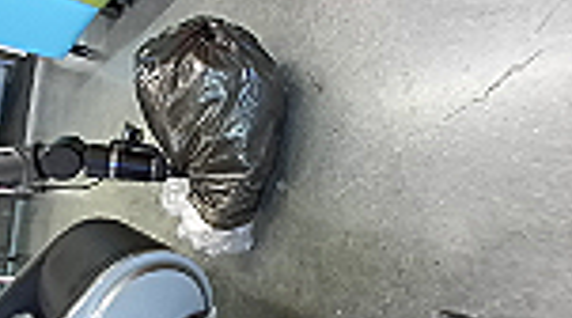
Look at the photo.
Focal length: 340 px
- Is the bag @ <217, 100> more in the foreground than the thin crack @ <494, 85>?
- no
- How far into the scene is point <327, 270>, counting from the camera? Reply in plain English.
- Close to 49.8 cm.
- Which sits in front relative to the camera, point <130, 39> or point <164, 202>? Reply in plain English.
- Closer: point <164, 202>
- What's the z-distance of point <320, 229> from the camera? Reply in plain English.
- Its depth is about 51.6 cm.
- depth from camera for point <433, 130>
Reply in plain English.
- Estimated at 42.4 cm.
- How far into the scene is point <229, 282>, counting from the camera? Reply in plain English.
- It's roughly 64.4 cm from the lens.
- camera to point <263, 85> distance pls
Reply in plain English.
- Approximately 50.4 cm.
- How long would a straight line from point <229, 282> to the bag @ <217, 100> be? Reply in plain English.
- 35.5 cm
